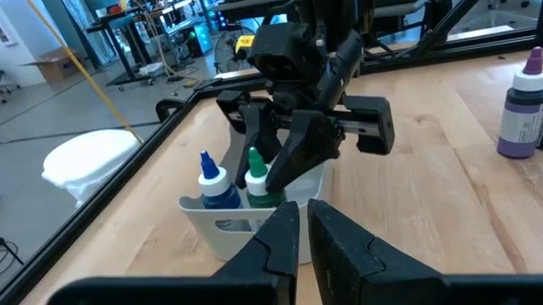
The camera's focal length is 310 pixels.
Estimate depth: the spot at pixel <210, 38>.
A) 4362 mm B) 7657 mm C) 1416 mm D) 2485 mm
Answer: A)
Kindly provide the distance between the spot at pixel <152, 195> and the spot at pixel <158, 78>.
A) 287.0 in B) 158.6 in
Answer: B)
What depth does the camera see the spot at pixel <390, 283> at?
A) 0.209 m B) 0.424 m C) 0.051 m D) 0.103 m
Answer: C)
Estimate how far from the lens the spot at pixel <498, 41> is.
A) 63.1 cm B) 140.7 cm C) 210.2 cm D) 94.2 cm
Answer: A)
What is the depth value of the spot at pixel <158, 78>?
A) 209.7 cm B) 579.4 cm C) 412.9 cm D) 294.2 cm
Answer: C)
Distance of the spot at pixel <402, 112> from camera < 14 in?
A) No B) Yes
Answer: A)
